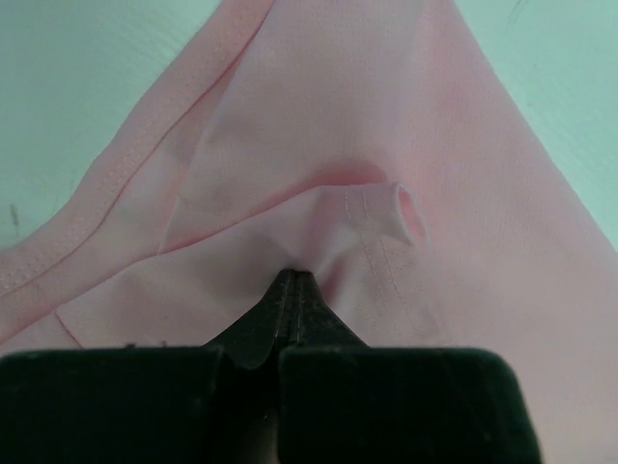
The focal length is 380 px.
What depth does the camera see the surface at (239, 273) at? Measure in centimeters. approx. 14.9 cm
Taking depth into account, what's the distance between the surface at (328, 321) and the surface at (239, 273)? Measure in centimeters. approx. 6.5 cm
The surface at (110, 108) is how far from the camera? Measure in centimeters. approx. 12.6 cm
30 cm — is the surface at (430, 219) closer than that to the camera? yes
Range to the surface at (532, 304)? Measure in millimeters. approx. 168 mm
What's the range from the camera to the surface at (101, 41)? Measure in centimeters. approx. 12.0 cm
